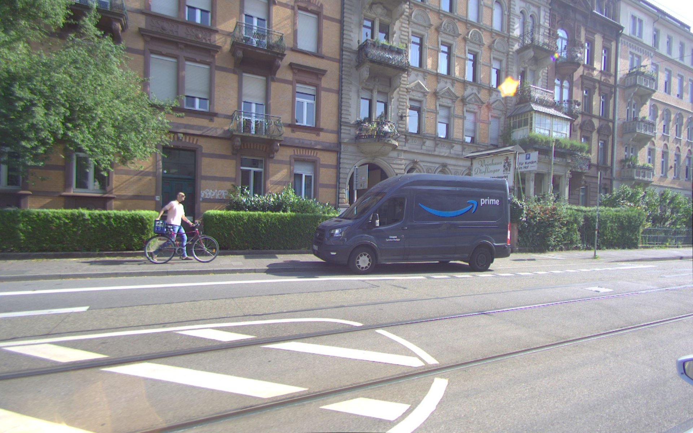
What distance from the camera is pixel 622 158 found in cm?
3023

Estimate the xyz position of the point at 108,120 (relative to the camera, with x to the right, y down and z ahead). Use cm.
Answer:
(-645, -255, 952)

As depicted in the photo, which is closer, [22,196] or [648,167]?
[22,196]

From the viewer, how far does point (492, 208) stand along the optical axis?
10458 millimetres

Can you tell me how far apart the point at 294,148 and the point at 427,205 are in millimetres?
9613

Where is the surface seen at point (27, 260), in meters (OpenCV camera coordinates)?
(-7.92, 0.98, 8.76)

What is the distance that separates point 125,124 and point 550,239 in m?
17.8

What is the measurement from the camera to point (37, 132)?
322 inches

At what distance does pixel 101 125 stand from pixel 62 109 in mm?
813

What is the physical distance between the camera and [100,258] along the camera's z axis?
9318 millimetres

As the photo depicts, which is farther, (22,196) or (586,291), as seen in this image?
(22,196)

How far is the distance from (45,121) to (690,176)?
51.3 metres

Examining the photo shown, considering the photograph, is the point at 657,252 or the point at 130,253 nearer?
the point at 130,253

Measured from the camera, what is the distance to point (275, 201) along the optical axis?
1543cm

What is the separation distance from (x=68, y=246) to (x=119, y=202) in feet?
17.1

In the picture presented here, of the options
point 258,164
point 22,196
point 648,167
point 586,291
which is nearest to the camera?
point 586,291

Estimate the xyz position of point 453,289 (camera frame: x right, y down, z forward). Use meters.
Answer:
(2.13, 1.39, 7.27)

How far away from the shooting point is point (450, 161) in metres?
22.0

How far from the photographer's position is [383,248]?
9246mm

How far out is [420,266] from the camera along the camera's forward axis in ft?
34.7

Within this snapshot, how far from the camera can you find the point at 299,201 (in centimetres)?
1584

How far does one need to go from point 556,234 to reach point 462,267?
912 centimetres

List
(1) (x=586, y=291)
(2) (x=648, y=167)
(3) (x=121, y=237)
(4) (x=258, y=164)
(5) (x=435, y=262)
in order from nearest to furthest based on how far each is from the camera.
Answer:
1. (1) (x=586, y=291)
2. (3) (x=121, y=237)
3. (5) (x=435, y=262)
4. (4) (x=258, y=164)
5. (2) (x=648, y=167)
